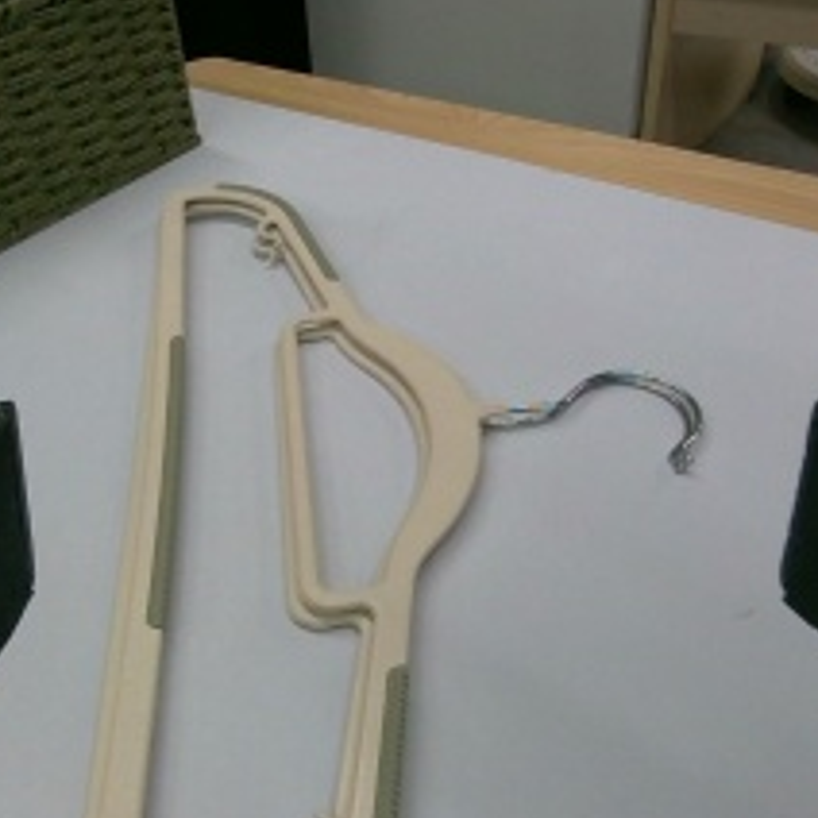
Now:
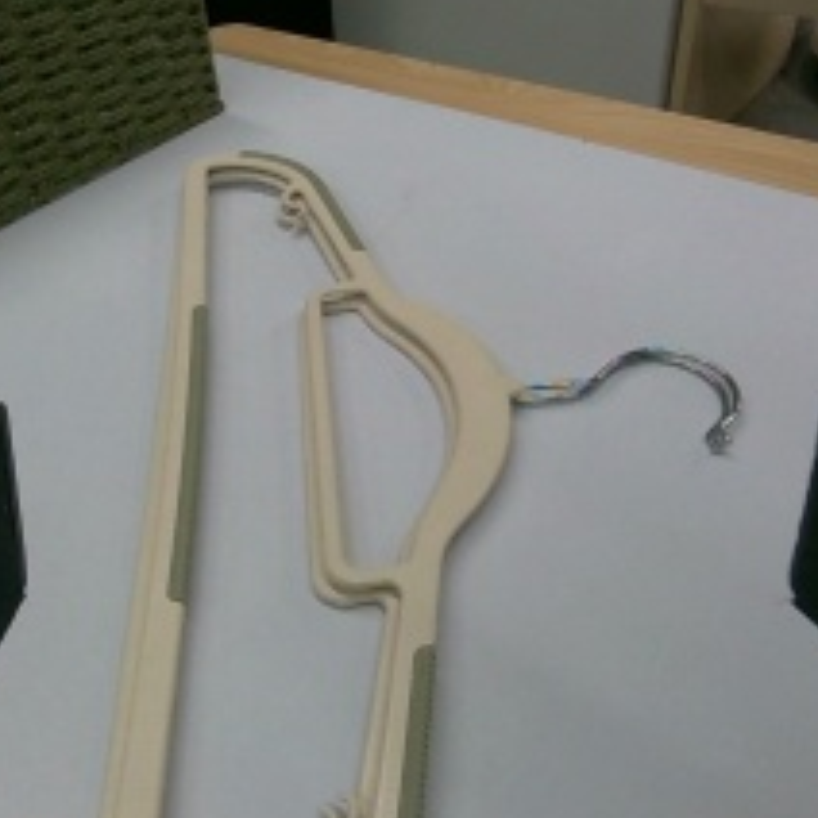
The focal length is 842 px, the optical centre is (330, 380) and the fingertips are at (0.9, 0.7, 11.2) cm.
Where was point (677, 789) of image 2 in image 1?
[651, 797]
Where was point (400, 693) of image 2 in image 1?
[374, 714]
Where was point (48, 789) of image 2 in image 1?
out of view
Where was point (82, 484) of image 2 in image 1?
[63, 514]
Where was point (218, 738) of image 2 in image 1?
[196, 763]
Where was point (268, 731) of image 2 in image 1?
[245, 754]
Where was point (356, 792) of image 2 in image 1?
[332, 812]
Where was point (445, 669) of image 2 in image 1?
[418, 689]
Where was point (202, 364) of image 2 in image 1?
[180, 394]
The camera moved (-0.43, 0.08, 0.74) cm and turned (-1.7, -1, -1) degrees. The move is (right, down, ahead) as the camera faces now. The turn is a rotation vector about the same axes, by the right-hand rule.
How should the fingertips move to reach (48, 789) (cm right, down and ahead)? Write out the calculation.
In image 1: out of view, so can't triangulate
Depth by eye ≈ 22.2 cm
Right of the camera = (x - centre x) × depth / focal length = (48 - 330) × 22.2 / 842 = -7.4 cm
Down from the camera = (y - centre y) × depth / focal length = (789 - 380) × 22.2 / 842 = 10.8 cm
Offset = (right, down, depth) - fingertips = (-7.4, 10.8, 22.2) - (0.9, 0.7, 11.2) = (-8.3, 10.1, 11.0) cm
Between the fingers? no
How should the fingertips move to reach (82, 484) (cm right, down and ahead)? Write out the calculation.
In image 1: (63, 514)
Lens distortion: small
Corrected for the turn = (63, 514) rotated by (1.7, 1, 1) degrees = (78, 483)
Disparity in x = 78 - 82 = -4 px, too small to triangulate
Depth by eye ≈ 30.6 cm
Right of the camera = (x - centre x) × depth / focal length = (82 - 330) × 30.6 / 842 = -9.0 cm
Down from the camera = (y - centre y) × depth / focal length = (484 - 380) × 30.6 / 842 = 3.8 cm
Offset = (right, down, depth) - fingertips = (-9.0, 3.8, 30.6) - (0.9, 0.7, 11.2) = (-9.9, 3.1, 19.4) cm
Between the fingers? no
